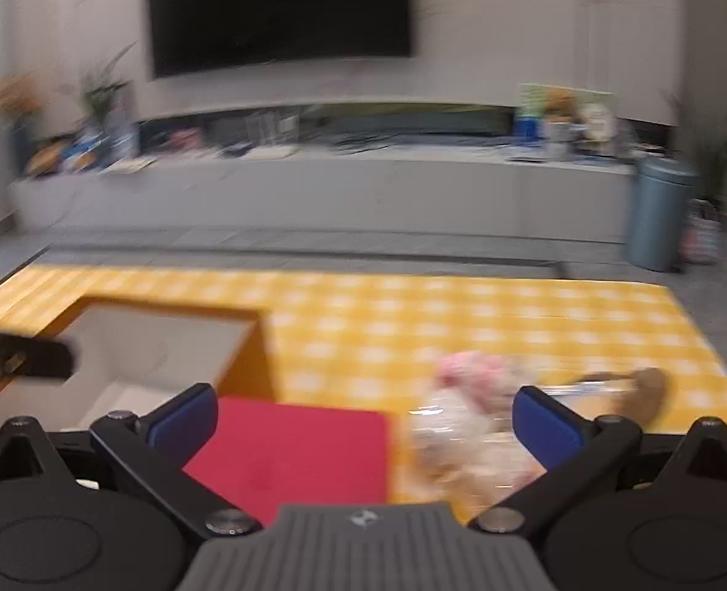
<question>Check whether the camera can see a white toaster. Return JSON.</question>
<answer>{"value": false}</answer>
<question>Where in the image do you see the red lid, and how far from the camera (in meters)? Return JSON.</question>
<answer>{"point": [295, 458], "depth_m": 0.24}</answer>
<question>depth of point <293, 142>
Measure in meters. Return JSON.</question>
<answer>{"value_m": 1.89}</answer>
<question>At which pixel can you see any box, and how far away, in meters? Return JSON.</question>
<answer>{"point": [252, 351], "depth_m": 0.35}</answer>
